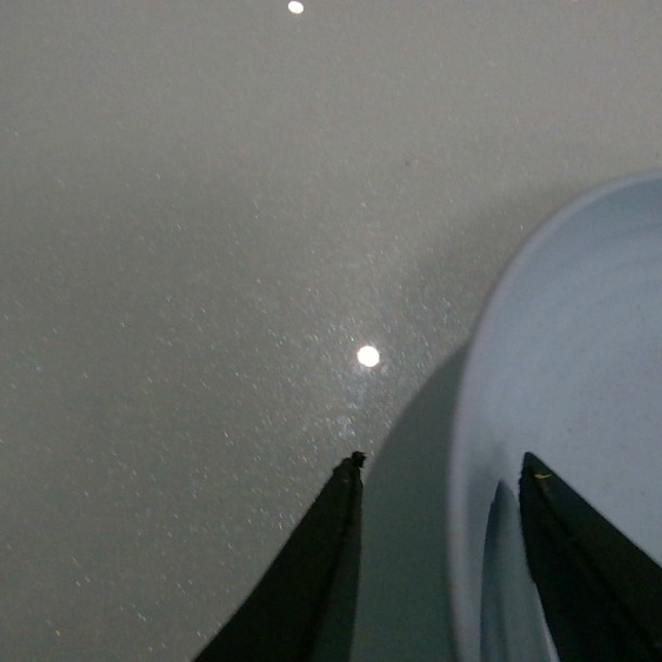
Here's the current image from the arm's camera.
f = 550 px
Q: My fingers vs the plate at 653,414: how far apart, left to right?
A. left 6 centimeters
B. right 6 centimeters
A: B
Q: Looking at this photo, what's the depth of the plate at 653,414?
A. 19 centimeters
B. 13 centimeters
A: B
